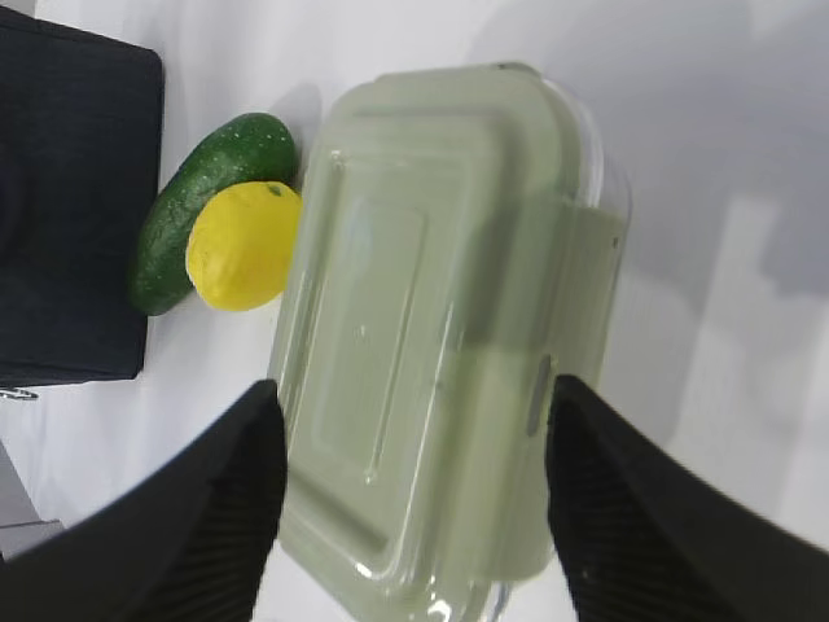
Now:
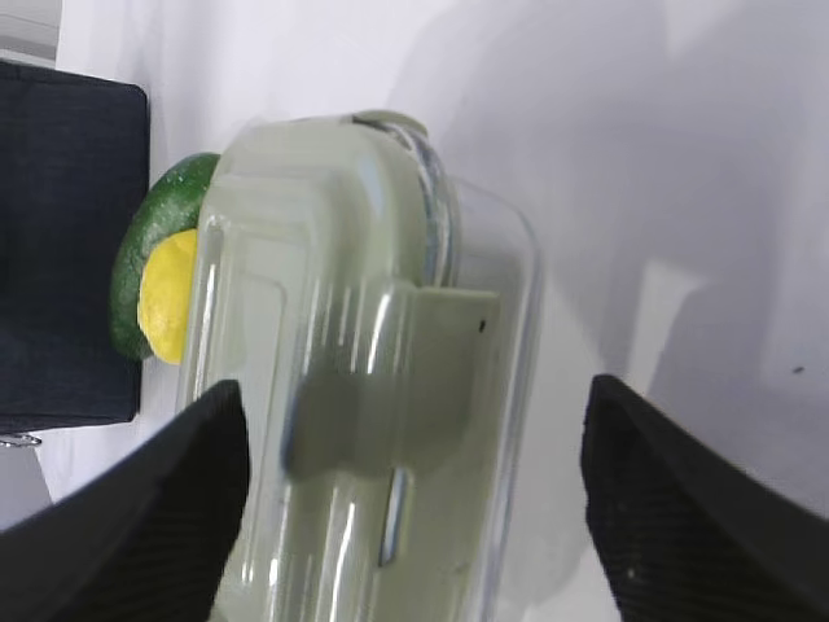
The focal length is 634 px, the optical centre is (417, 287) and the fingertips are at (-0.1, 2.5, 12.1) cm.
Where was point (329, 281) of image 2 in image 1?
[490, 201]
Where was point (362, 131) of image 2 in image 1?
[519, 75]
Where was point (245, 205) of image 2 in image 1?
[379, 141]
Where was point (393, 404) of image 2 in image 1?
[550, 298]
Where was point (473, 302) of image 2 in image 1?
[612, 219]
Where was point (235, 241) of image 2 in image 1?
[361, 174]
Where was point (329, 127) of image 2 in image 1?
[482, 75]
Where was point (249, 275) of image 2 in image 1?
[379, 204]
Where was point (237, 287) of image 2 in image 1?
[363, 215]
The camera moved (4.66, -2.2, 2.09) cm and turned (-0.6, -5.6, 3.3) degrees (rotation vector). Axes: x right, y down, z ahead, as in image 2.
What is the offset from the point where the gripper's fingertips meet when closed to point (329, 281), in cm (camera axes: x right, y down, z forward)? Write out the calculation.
Match in image 1: (490, 201)
Lens distortion: small
Without the rotation = (490, 201) rotated by (0.6, 5.6, -3.3) degrees = (548, 187)
Parallax in x = 548 - 329 = 219 px
Pixels from centre = 548 - 417 = 131 px
Depth = (focal length * move right - pixels from centre * move ahead) / parallax = (634 * 4.66 - 131 * 2.09) / 219 = (2954.44 - 273.79) / 219 = 2680.65 / 219 = 12.2 cm
Right of the camera = (x - centre x) * depth / focal length = (329 - 417) * 12.2 / 634 = -1.7 cm
Down from the camera = (y - centre y) * depth / focal length = (281 - 287) * 12.2 / 634 = -0.1 cm
From the fingertips = (right, down, depth) - fingertips = (-1.7, -0.1, 12.2) - (-0.1, 2.5, 12.1) = (-1.6, -2.6, 0.1) cm
Between the fingers? no
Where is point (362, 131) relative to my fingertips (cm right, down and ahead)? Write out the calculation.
Match in image 1: (519, 75)
Lens distortion: small
Without the rotation = (519, 75) rotated by (0.6, 5.6, -3.3) degrees = (571, 56)
Parallax in x = 571 - 362 = 209 px
Pixels from centre = 571 - 417 = 154 px
Depth = (focal length * move right - pixels from centre * move ahead) / parallax = (634 * 4.66 - 154 * 2.09) / 209 = (2954.44 - 321.86) / 209 = 2632.58 / 209 = 12.6 cm
Right of the camera = (x - centre x) * depth / focal length = (362 - 417) * 12.6 / 634 = -1.1 cm
Down from the camera = (y - centre y) * depth / focal length = (131 - 287) * 12.6 / 634 = -3.1 cm
From the fingertips = (right, down, depth) - fingertips = (-1.1, -3.1, 12.6) - (-0.1, 2.5, 12.1) = (-1.0, -5.6, 0.5) cm
Between the fingers? no
